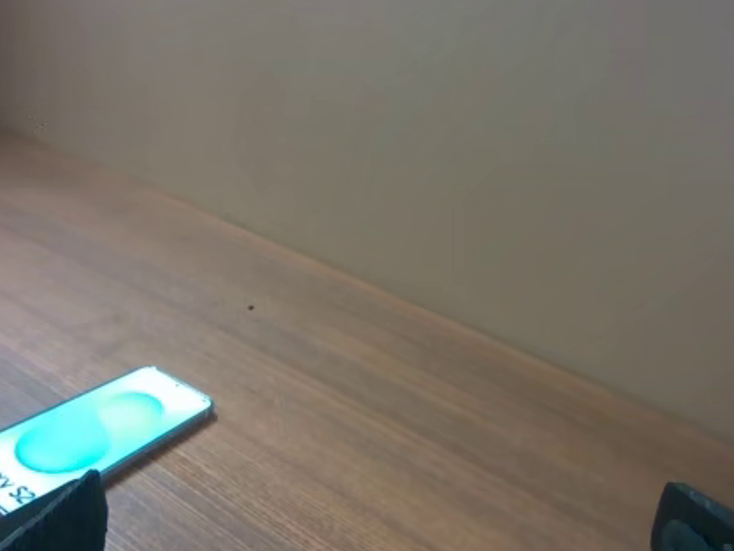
How far off are the gripper fingertips from the phone? (in m)

0.31 m.

